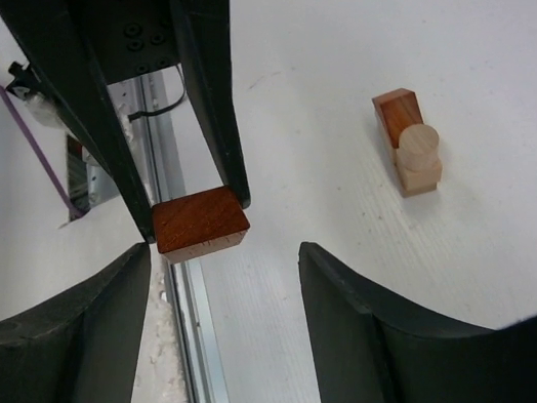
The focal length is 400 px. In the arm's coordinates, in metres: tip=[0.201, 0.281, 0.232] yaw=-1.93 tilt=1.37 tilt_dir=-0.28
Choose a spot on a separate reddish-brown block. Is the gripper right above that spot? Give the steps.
Separate reddish-brown block: at (204, 223)
Spot straight below the gripper: (227, 241)
Error right in the image ≈ -0.005 m
Error up in the image ≈ 0.005 m
Image right, in the arm's axes = (cos(yaw), sin(yaw)) = (cos(-1.93), sin(-1.93)) = (-0.352, -0.936)
Image up, in the arm's axes = (-sin(yaw), cos(yaw)) = (0.936, -0.352)
Move = error right × image right + error up × image up = -0.005 × (-0.352, -0.936) + 0.005 × (0.936, -0.352) = (0.006, 0.003) m
Target = tip + move = (0.201, 0.281) + (0.006, 0.003) = (0.207, 0.284) m
Length of the move = √(0.006² + 0.003²) = 0.007 m
Lined up (within 0.02 m)? 0.007 < 0.02, so yes
